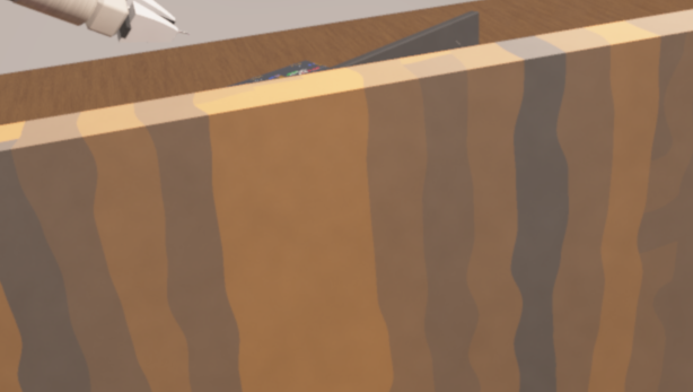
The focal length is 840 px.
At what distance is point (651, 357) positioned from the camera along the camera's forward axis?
12.63 inches

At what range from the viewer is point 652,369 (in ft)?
1.063

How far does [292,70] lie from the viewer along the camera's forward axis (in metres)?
1.015

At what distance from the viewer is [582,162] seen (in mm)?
273

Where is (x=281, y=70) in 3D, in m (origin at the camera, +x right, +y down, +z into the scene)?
(-0.078, -0.151, 1.018)

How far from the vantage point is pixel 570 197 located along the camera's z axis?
0.912 ft

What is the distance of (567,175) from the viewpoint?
274 millimetres

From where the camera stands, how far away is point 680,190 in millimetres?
290

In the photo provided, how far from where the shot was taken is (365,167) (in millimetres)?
252

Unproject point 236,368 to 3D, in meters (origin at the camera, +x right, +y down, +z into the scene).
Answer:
(-0.035, 0.055, 0.269)

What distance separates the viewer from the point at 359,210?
0.844 ft
